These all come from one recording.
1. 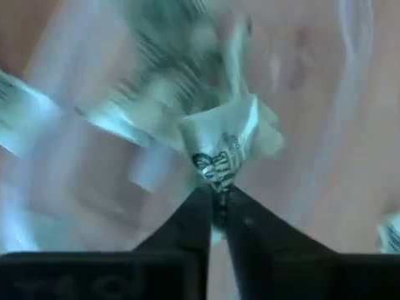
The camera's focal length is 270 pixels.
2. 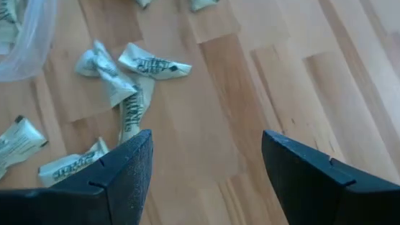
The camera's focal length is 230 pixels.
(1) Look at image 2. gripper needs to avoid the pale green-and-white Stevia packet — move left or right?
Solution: right
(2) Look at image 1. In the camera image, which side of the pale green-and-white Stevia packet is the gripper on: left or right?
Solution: right
